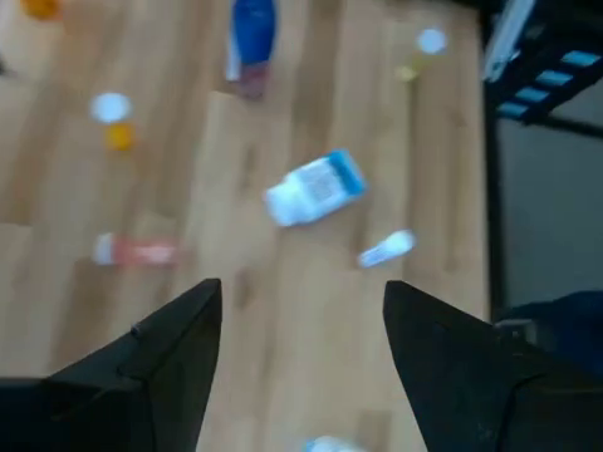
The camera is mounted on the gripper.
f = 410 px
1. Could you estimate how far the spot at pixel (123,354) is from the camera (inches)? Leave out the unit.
2.5
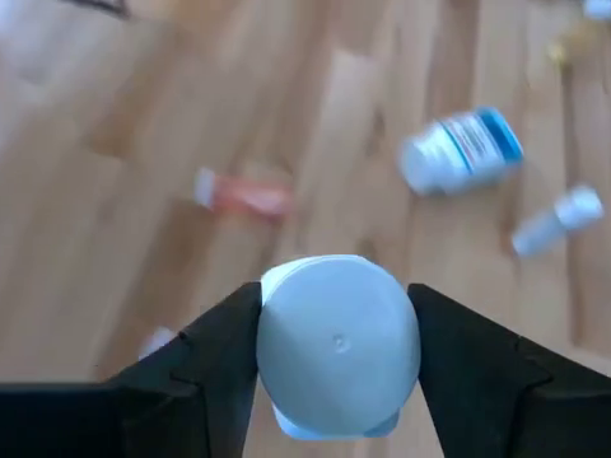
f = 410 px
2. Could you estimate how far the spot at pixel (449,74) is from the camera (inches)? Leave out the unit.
15.6
